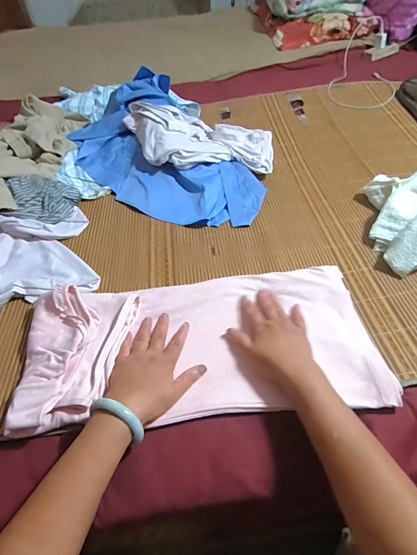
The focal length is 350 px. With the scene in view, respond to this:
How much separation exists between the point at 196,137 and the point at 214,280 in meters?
0.462

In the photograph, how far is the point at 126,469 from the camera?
1.383 ft

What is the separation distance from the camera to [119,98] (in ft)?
3.227

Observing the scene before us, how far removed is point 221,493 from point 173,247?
429 millimetres

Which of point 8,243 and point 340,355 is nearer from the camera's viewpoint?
point 340,355

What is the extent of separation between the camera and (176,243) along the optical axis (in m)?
0.699

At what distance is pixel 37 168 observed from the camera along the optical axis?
83.3cm

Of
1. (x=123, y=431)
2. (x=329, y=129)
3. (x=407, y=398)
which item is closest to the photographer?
(x=123, y=431)

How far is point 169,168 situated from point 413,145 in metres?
0.638

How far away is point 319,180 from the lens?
2.793 feet

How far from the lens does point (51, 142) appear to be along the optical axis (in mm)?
935

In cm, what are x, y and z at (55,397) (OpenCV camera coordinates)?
(-20.1, 15.8, 45.4)

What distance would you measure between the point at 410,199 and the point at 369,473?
54.1cm

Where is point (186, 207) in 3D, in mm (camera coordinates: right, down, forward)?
(-49, -155, 770)

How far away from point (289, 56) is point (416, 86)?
0.619 metres

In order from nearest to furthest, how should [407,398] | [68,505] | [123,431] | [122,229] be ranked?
[68,505] < [123,431] < [407,398] < [122,229]

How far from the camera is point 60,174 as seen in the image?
0.838 metres

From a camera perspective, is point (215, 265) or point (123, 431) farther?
point (215, 265)

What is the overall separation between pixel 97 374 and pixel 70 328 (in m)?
0.104

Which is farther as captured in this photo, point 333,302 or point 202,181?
point 202,181

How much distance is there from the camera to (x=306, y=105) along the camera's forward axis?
108.1cm

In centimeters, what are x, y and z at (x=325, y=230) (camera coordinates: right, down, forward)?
(24.4, -9.7, 71.8)

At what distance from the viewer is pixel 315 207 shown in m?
0.777
